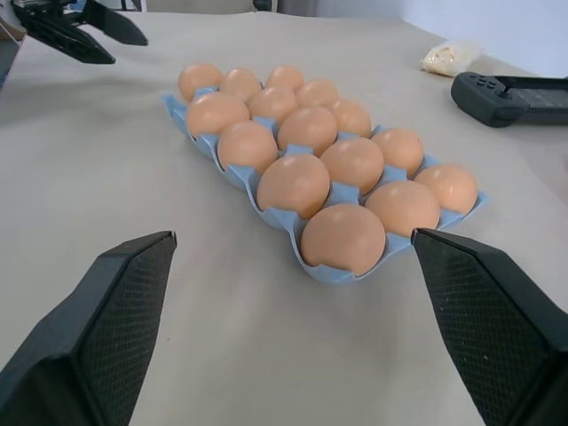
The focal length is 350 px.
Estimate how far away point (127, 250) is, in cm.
7.8
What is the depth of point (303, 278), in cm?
19.6
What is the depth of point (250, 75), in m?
0.32
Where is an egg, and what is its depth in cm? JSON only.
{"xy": [343, 237], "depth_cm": 17.6}
